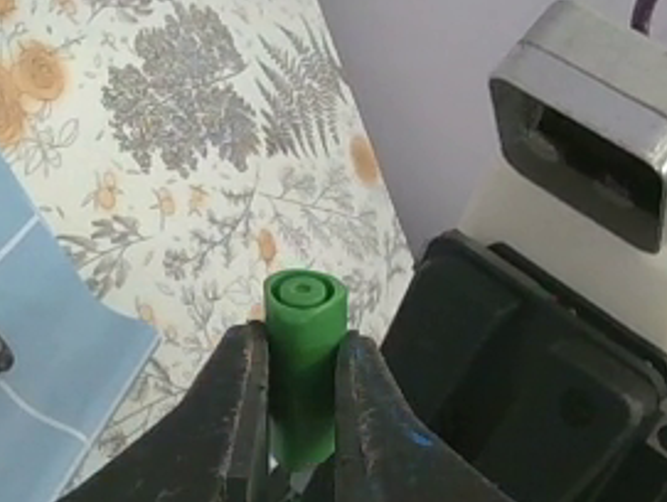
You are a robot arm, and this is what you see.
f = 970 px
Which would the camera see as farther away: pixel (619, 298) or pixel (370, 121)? pixel (370, 121)
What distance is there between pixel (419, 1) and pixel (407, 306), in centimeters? 58.0 cm
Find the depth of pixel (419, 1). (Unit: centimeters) 75.3 cm
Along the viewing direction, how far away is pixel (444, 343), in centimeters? 20.8 cm
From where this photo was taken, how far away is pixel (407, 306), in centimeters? 21.4 cm
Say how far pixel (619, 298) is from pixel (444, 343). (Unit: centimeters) 3.9 cm
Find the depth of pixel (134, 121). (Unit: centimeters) 50.5 cm
